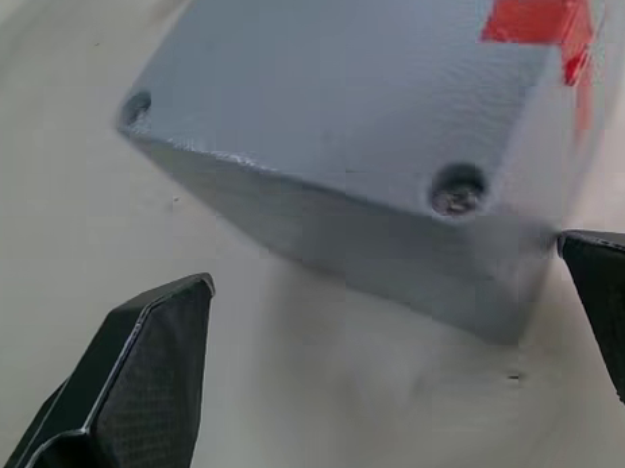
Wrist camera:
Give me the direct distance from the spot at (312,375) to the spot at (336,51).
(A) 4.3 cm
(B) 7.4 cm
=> (B)
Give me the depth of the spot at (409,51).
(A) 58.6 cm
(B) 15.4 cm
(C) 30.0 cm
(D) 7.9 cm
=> (D)
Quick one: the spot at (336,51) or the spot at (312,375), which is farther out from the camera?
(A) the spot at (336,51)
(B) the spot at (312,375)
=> (B)
